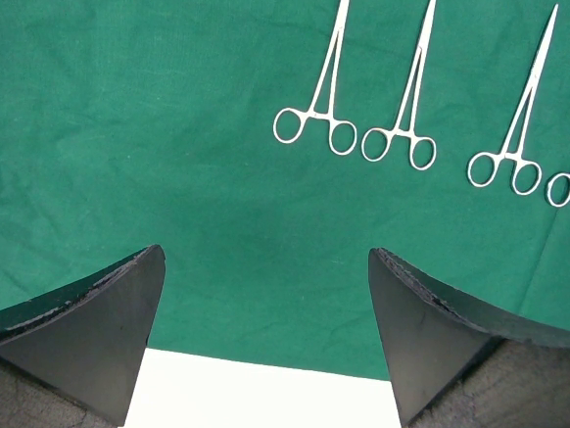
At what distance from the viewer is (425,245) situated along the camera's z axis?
1.154 feet

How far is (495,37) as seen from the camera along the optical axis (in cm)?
31.4

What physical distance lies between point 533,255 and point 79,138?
1.360 feet

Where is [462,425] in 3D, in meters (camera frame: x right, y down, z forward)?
(0.035, 0.042, 0.076)

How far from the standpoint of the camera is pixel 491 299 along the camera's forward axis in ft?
1.224

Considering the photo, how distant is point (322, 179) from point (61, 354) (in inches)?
10.43

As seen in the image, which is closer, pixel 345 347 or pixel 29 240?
pixel 29 240

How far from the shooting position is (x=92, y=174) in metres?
0.303

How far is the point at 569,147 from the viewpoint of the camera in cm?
34.4

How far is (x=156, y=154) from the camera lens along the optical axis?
0.305m

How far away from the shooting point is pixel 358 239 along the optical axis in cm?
34.3

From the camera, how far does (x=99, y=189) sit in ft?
1.006

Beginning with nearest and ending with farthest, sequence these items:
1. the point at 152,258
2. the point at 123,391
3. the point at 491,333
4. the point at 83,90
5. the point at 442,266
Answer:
the point at 491,333, the point at 123,391, the point at 152,258, the point at 83,90, the point at 442,266

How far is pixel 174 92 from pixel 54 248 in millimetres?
162

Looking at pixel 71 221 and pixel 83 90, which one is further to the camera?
pixel 71 221

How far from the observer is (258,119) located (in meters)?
0.308

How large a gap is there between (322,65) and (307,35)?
0.99 inches

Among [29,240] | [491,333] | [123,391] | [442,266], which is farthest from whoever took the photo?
[442,266]

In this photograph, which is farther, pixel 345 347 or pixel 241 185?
pixel 345 347

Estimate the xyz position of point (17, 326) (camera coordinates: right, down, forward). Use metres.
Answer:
(-0.051, 0.021, 0.072)

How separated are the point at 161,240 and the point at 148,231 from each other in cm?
1.3

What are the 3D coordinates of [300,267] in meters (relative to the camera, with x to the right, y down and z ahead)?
(0.013, 0.048, 0.343)

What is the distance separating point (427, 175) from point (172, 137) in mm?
217
